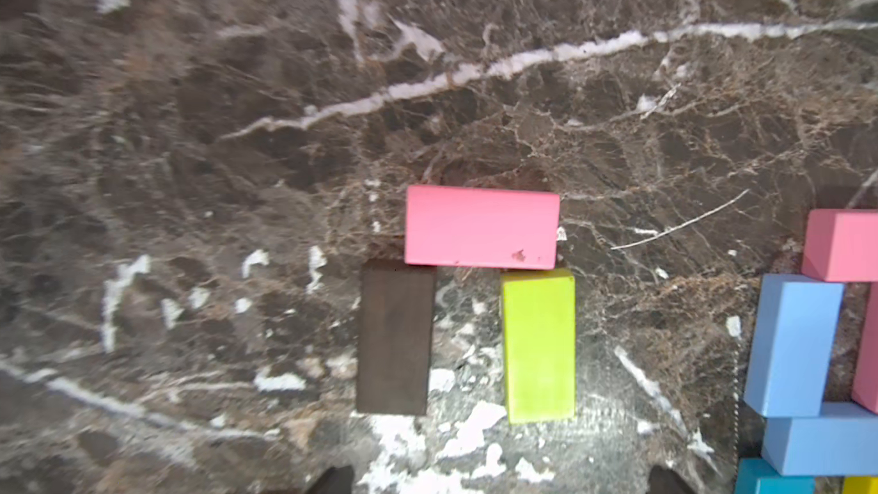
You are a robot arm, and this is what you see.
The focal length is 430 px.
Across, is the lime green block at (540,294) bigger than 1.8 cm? yes
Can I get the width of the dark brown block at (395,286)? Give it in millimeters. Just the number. 29
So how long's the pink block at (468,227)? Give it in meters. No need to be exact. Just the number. 0.06
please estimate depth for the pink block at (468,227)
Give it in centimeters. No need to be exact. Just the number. 17
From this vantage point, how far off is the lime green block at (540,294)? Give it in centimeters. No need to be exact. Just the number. 18
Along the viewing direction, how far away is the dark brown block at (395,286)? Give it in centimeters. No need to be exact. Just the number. 17
